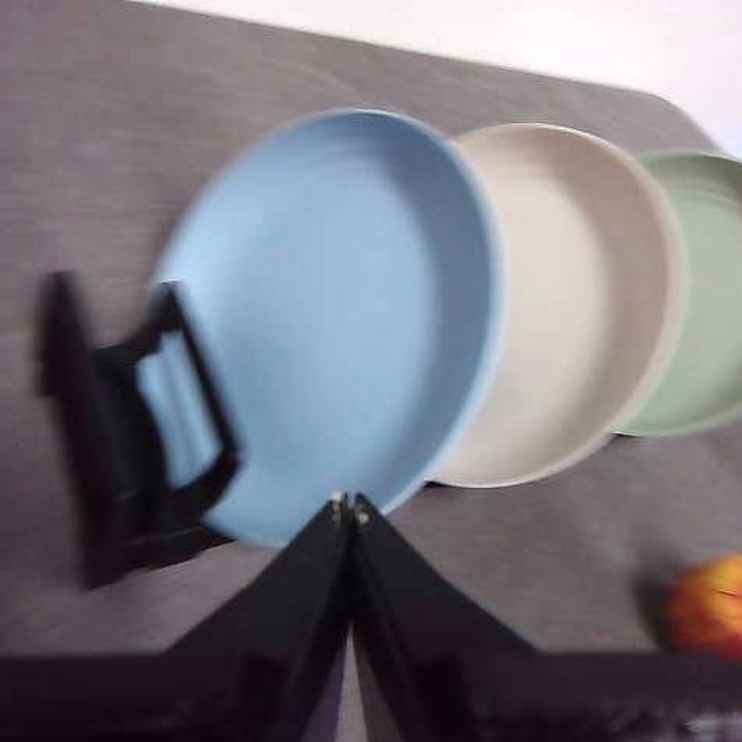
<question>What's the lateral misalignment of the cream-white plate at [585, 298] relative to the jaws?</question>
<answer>That's 12.4 cm right.</answer>
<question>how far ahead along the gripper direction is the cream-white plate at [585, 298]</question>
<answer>24.9 cm more.</answer>
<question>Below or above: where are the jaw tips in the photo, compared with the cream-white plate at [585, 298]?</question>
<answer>The jaw tips appear below the cream-white plate at [585, 298] in the photo.</answer>
